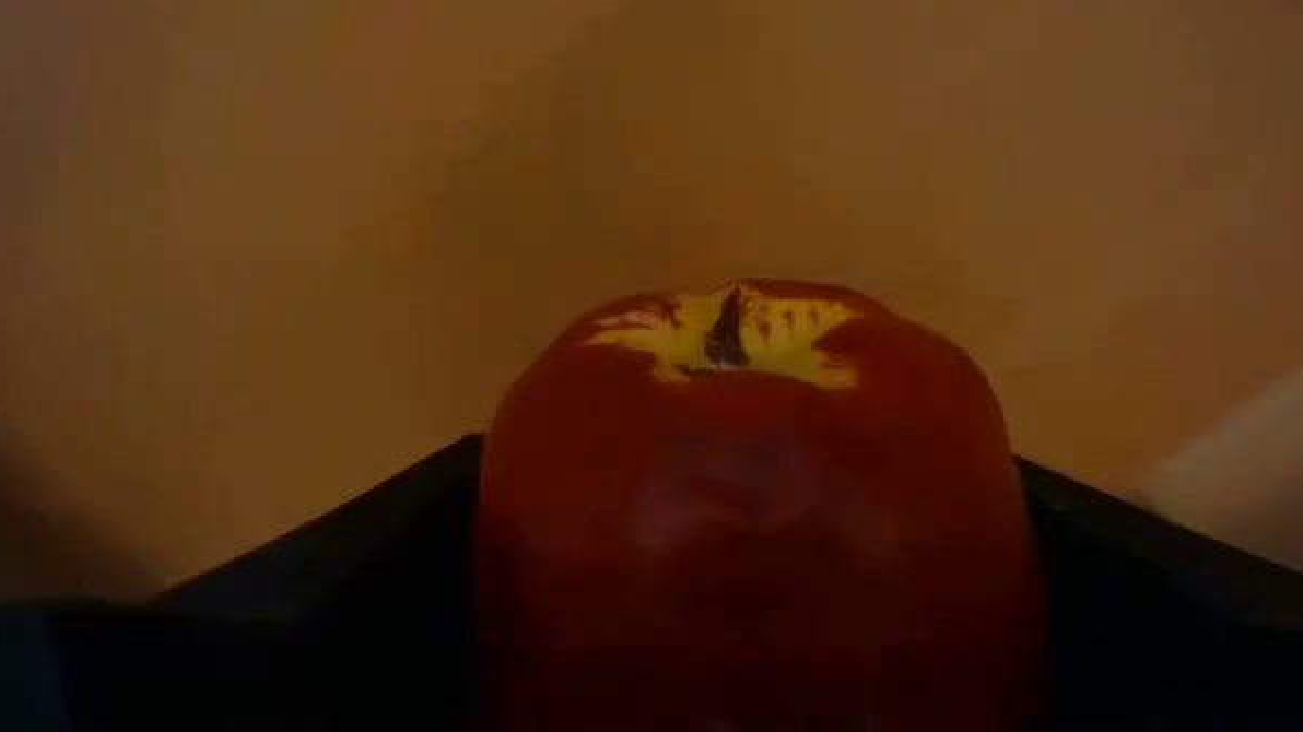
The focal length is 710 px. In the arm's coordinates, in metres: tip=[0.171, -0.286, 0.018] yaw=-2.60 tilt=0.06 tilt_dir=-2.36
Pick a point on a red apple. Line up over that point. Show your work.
Red apple: pixel (753, 516)
Spot straight below the gripper: (723, 468)
Offset right in the picture ≈ -0.004 m
Offset up in the picture ≈ 0.017 m, after correcting for the viewing angle (in raw pixels, the point is below the landing spot)
Picture right, in the arm's axes = (cos(yaw), sin(yaw)) = (cos(-2.60), sin(-2.60)) = (-0.857, -0.516)
Picture up, in the arm's axes = (-sin(yaw), cos(yaw)) = (0.516, -0.857)
Move = offset right · picture right + offset up · picture up = -0.004 · (-0.857, -0.516) + 0.017 · (0.516, -0.857) = (0.012, -0.013) m
Goal = tip + move = (0.171, -0.286) + (0.012, -0.013) = (0.183, -0.299) m
Length of the move = √(0.012² + (-0.013)²) = 0.018 m
Lined up already (within 0.02 m)? 0.018 < 0.02, so yes
